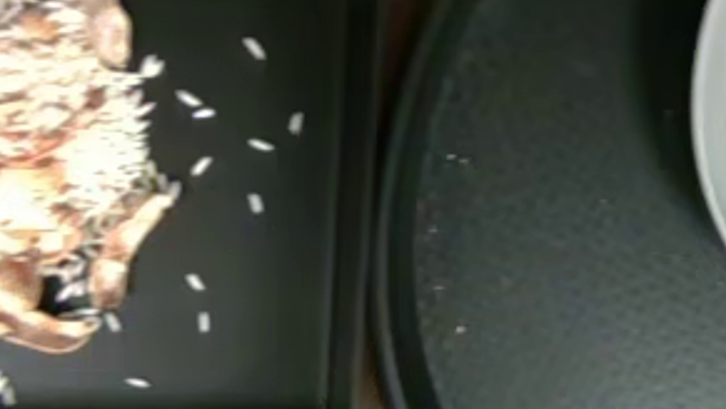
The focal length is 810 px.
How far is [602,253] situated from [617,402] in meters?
0.055

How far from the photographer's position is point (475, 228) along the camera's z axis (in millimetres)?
262

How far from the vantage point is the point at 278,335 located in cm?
26.9

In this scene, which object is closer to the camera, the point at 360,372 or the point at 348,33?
the point at 348,33

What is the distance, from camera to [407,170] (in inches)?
9.88

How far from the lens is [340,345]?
264 millimetres

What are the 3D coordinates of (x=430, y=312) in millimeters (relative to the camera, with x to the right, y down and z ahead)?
(23, 36, 267)

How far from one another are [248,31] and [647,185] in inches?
5.35

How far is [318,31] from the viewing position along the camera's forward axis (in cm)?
25.1

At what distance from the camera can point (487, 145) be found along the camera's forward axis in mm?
256

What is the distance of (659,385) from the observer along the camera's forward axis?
273 millimetres

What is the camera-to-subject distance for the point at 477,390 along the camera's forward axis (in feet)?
0.896

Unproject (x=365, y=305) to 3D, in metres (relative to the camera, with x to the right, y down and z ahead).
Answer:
(0.002, 0.031, 0.253)

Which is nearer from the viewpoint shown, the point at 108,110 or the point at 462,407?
the point at 108,110

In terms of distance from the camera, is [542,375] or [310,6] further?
[542,375]

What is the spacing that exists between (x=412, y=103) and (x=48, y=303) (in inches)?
5.10

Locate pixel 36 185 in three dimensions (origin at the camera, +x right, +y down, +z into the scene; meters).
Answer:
(-0.095, -0.005, 0.250)

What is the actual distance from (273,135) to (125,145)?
4.4cm

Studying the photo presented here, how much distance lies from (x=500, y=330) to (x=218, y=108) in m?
0.116

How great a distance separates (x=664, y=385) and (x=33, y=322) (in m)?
0.209

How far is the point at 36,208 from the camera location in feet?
0.827
